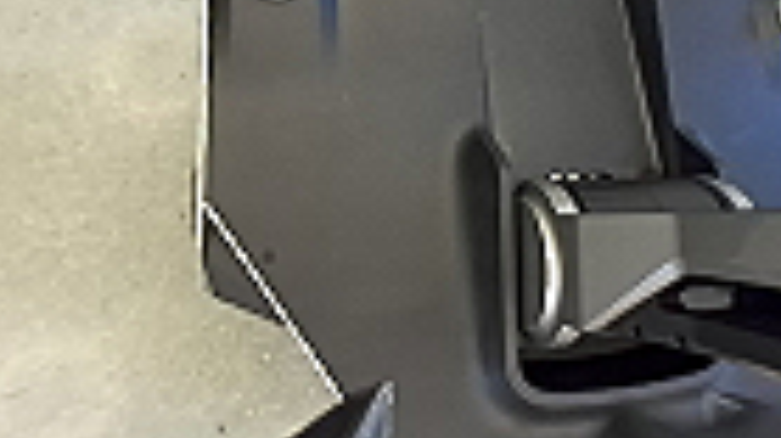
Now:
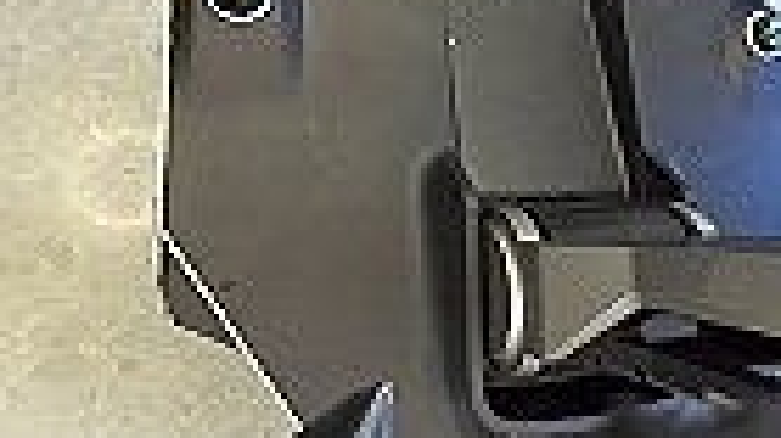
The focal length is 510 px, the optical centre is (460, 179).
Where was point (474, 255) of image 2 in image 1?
[509, 227]
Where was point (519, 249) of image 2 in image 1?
[558, 221]
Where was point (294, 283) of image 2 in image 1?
[332, 254]
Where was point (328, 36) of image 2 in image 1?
[362, 11]
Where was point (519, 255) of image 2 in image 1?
[557, 227]
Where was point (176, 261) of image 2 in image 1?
[216, 227]
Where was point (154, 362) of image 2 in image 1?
[188, 335]
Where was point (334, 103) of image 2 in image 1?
[368, 78]
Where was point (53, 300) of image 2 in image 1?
[91, 274]
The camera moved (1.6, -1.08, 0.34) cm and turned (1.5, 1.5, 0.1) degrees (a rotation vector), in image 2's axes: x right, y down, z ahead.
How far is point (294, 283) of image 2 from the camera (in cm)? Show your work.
Same point in image 1: (332, 254)
Lens distortion: small
Without the rotation = (332, 254) rotated by (-1.5, -1.5, -0.1) degrees = (317, 269)
Parallax in x = 317 - 294 = 23 px
Pixels from centre = 317 - 460 = -143 px
Depth = (focal length × move right - pixels from centre × move ahead) / parallax = (510 × 1.6 - (-143) × 0.34) / 23 = (816 - (-48.62)) / 23 = 864.62 / 23 = 37.6 cm
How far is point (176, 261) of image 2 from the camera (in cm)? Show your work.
Same point in image 1: (216, 227)
Lens distortion: small
Without the rotation = (216, 227) rotated by (-1.5, -1.5, -0.1) degrees = (199, 242)
Parallax in x = 199 - 176 = 23 px
Pixels from centre = 199 - 460 = -261 px
Depth = (focal length × move right - pixels from centre × move ahead) / parallax = (510 × 1.6 - (-261) × 0.34) / 23 = (816 - (-88.74)) / 23 = 904.74 / 23 = 39.3 cm
